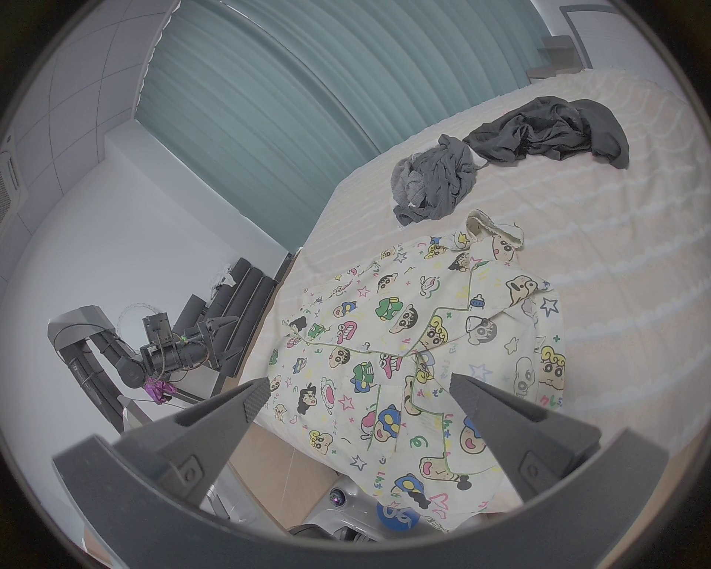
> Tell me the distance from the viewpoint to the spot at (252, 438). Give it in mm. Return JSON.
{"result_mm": 969}
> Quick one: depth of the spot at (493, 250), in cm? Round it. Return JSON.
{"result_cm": 23}
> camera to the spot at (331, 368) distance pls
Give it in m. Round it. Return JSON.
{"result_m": 0.33}
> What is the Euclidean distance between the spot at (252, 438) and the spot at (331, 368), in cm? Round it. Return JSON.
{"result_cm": 126}
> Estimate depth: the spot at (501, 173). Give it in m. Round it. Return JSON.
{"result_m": 0.34}
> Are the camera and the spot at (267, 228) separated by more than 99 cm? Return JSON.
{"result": true}
